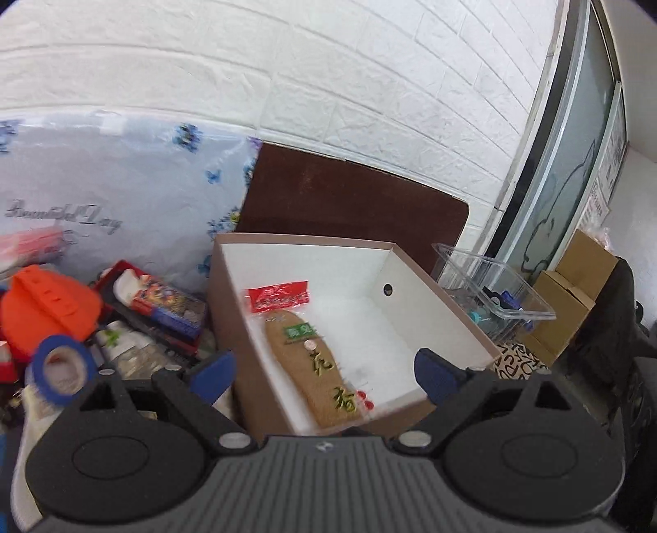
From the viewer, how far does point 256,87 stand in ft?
1.079

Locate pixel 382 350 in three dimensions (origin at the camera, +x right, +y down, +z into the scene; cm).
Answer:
(9.3, 11.5, 46.3)

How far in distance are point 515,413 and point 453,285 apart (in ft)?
1.787

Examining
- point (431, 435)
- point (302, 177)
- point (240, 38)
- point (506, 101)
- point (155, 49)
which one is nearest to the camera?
point (431, 435)

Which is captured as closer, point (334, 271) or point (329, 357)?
point (329, 357)

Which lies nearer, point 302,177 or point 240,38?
point 240,38

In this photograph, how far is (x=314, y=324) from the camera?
18.05 inches

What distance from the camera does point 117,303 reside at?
27.6 cm

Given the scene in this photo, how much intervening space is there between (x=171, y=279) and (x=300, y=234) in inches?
7.86

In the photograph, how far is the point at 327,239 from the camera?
442 millimetres

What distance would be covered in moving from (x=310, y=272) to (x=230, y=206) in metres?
0.161

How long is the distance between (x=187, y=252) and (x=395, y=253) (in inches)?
13.01

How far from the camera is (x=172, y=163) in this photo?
30.5 centimetres

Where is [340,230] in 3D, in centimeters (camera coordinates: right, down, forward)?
(2.6, -7.5, 48.1)

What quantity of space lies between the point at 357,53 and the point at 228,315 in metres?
0.401

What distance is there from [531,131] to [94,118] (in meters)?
0.970

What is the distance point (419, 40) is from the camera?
1.245ft

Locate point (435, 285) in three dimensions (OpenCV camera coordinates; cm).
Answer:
(17.0, 1.3, 44.1)

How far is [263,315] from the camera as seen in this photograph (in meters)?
0.431

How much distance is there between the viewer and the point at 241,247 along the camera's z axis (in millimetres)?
378

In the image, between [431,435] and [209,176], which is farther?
[209,176]

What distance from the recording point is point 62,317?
0.615 feet

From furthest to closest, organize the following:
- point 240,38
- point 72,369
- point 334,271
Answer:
1. point 334,271
2. point 240,38
3. point 72,369
